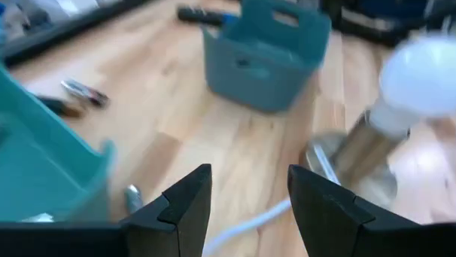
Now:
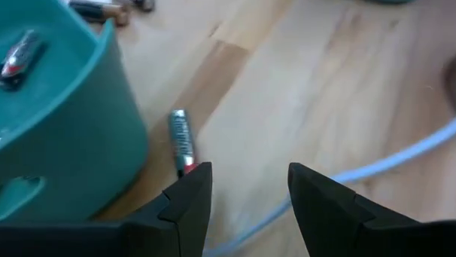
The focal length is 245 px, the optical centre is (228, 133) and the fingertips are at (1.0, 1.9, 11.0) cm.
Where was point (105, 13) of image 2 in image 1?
[67, 108]
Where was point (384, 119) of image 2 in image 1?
[267, 187]
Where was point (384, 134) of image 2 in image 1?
[267, 197]
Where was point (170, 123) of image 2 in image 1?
[126, 197]
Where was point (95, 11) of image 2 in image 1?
[57, 105]
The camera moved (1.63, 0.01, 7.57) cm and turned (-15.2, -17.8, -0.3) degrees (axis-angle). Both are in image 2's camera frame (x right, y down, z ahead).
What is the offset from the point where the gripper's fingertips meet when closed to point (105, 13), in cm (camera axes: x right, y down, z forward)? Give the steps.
In image 1: (67, 108)
Lens distortion: small
With the camera's turn undone = (67, 108) rotated by (15.2, 17.8, 0.3) degrees = (155, 46)
Shift in x = 155 − 105 = 50 px
Pixels from centre = 155 − 228 = -73 px
Depth = (focal length × move right − pixels from centre × move ahead) ÷ shift = (245 × 1.63 − (-73) × 7.57) ÷ 50 = (399.35 − (-552.61)) ÷ 50 = 951.96 ÷ 50 = 19.0 cm
Right of the camera ≈ -9.7 cm
Down from the camera ≈ -9.4 cm
Offset = (right, down, depth) − fingertips = (-9.7, -9.4, 19.0) − (1.0, 1.9, 11.0) = (-10.7, -11.3, 8.0) cm
Between the fingers? no
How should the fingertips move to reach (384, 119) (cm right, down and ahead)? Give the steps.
In image 1: (267, 187)
Lens distortion: small
With the camera's turn undone = (267, 187) rotated by (15.2, 17.8, 0.3) degrees = (350, 123)
Shift in x = 350 − 384 = -34 px
Pixels from centre = 350 − 228 = 122 px
Depth = (focal length × move right − pixels from centre × move ahead) ÷ shift = (245 × 1.63 − 122 × 7.57) ÷ (-34) = (399.35 − 923.54) ÷ (-34) = -524.19 ÷ (-34) = 15.4 cm
Right of the camera = (x − centre x) × depth ÷ focal length = (384 − 228) × 15.4 ÷ 245 = 9.8 cm
Down from the camera = (y − centre y) × depth ÷ focal length = (119 − 133) × 15.4 ÷ 245 = -0.9 cm
Offset = (right, down, depth) − fingertips = (9.8, -0.9, 15.4) − (1.0, 1.9, 11.0) = (8.8, -2.8, 4.4) cm
Between the fingers? no
